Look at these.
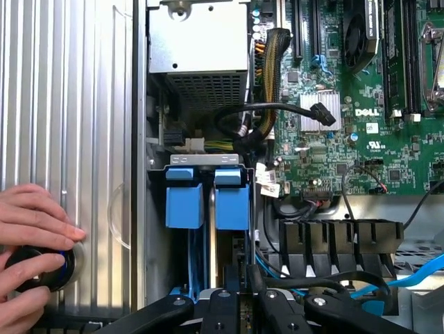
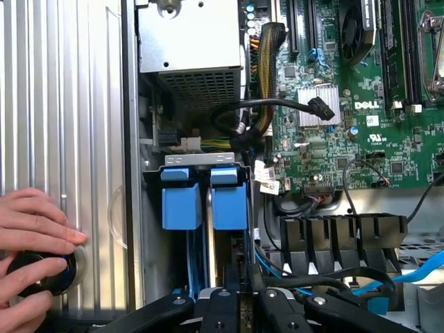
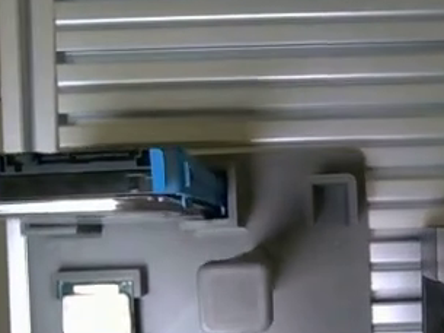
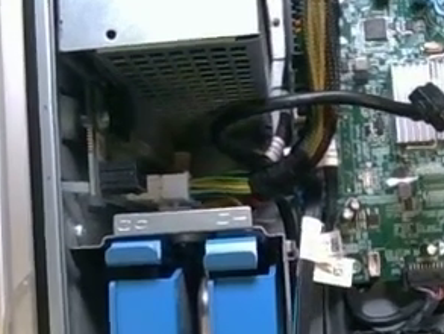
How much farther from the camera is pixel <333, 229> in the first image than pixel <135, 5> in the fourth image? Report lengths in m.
0.041
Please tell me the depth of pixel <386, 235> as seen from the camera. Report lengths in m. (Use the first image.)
0.228
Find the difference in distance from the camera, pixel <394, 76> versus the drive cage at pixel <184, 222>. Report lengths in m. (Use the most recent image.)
0.128
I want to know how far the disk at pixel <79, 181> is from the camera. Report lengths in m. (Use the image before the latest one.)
0.230
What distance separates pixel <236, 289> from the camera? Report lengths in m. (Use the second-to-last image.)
0.225
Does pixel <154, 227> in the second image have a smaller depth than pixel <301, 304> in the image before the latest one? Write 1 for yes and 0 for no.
1
